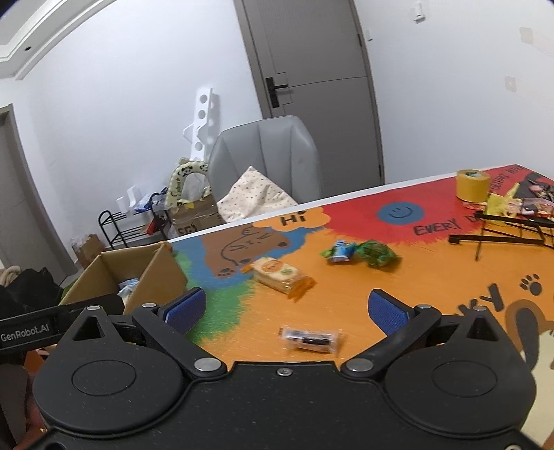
(1) Need depth of pixel column 481, row 315 from the camera. (Unit: inches)
Solution: 2.8
(2) In this picture, how far from the camera is the colourful table mat at column 433, row 277? (Unit: inches)
Solution: 12.0
(3) depth of pixel column 301, row 14
(Unit: inches)
Solution: 55.0
(4) Give me the depth of the orange cracker pack at column 279, row 275. (Unit: inches)
Solution: 13.8
(5) Find the distance between the blue packet at column 339, row 251 and the camera. (Unit: inches)
Solution: 14.7
